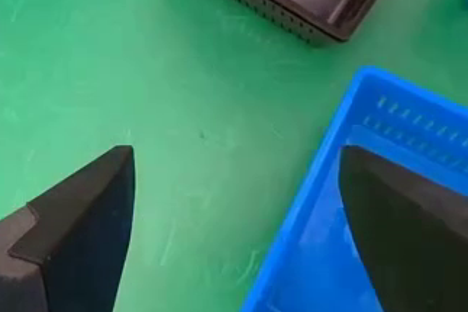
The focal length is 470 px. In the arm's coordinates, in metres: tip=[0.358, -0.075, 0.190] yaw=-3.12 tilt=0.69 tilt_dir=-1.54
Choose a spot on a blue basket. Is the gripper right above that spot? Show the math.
Blue basket: pixel (310, 304)
Going straight down, the gripper lands at: (213, 226)
Error right in the image ~ 0.055 m
Error up in the image ~ -0.043 m
Image right, in the arm's axes = (cos(yaw), sin(yaw)) = (cos(-3.12), sin(-3.12)) = (-1.000, -0.022)
Image up, in the arm's axes = (-sin(yaw), cos(yaw)) = (0.022, -1.000)
Move = error right * image right + error up * image up = 0.055 * (-1.000, -0.022) + (-0.043) * (0.022, -1.000) = (-0.056, 0.042) m
Goal = tip + move = (0.358, -0.075) + (-0.056, 0.042) = (0.302, -0.033) m
Distance to move = sqrt((-0.056)**2 + 0.042**2) = 0.070 m
Lined up (within 0.02 m)? 0.070 >= 0.02, so no
